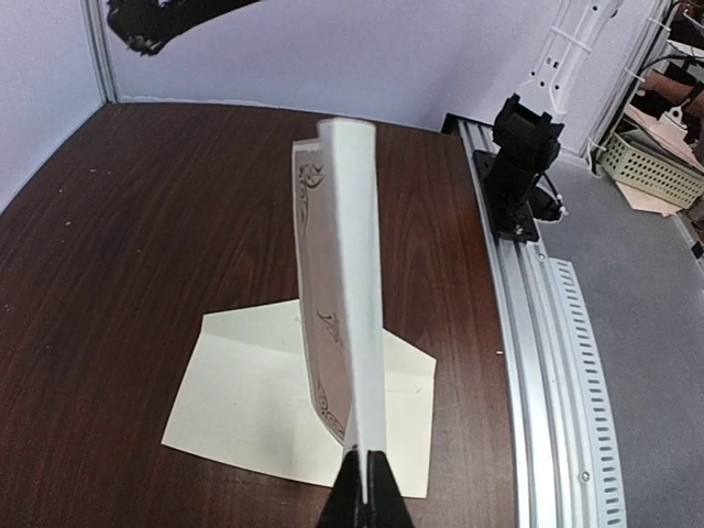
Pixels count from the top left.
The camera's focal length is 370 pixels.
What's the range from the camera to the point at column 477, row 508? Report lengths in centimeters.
Estimated at 25.5cm.
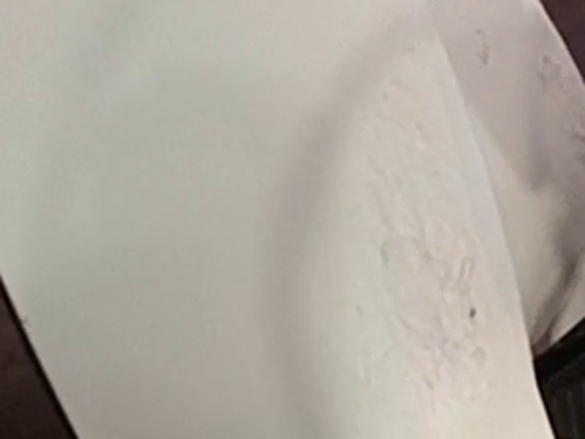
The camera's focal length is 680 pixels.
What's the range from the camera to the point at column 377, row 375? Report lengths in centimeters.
Estimated at 12.0cm.
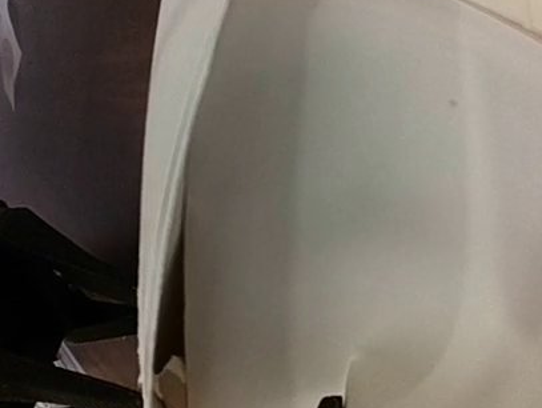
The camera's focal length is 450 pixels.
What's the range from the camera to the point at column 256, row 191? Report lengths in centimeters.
Estimated at 10.7cm.
